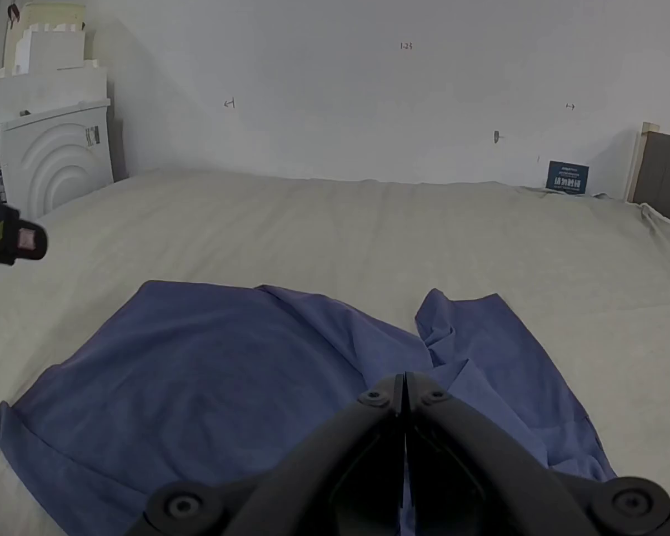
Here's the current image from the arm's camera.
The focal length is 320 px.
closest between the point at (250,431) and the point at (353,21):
the point at (250,431)
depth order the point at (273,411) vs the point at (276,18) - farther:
the point at (276,18)
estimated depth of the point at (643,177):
27.8 inches
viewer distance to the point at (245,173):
45.9 inches
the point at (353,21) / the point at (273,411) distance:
43.1 inches
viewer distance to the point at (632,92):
26.5 inches
